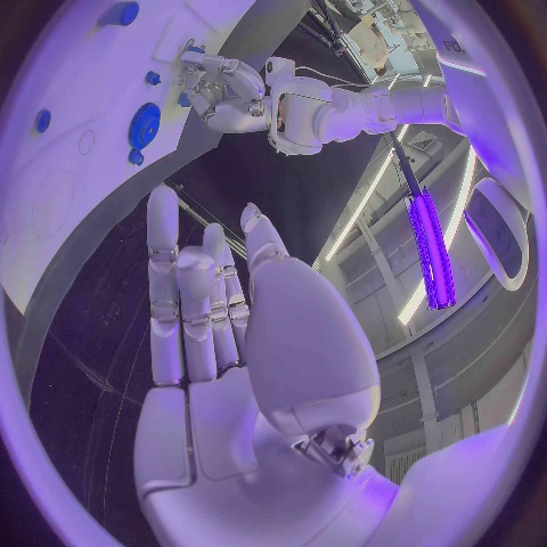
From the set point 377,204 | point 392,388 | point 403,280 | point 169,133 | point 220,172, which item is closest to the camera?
point 169,133

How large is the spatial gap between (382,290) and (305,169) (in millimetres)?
2173

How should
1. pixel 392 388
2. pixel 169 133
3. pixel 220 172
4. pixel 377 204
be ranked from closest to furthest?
pixel 169 133, pixel 220 172, pixel 392 388, pixel 377 204

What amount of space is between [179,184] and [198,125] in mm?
774

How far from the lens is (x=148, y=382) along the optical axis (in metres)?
0.503

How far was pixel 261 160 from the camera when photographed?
3.371 feet

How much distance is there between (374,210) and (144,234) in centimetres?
394.2

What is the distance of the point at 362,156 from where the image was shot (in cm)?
115.5

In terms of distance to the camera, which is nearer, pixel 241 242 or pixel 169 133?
pixel 169 133

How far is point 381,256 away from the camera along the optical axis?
6.549 ft

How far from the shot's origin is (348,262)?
9.946 feet

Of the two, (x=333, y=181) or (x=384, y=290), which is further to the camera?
(x=384, y=290)

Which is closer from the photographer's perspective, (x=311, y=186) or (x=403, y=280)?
(x=311, y=186)

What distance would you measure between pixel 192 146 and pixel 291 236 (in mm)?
1069

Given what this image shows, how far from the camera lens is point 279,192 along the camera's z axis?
116.8cm

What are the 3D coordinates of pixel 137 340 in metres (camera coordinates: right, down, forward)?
(-0.605, 0.249, 0.530)

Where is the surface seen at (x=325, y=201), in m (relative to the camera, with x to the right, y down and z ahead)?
(0.516, -0.520, 1.283)

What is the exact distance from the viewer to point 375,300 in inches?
89.06

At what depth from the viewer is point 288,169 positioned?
3.608 ft

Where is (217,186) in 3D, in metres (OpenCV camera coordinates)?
(-0.380, -0.513, 1.034)

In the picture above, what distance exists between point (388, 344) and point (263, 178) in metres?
2.490

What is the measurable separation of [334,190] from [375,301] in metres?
1.877

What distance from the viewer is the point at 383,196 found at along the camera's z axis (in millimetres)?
2732
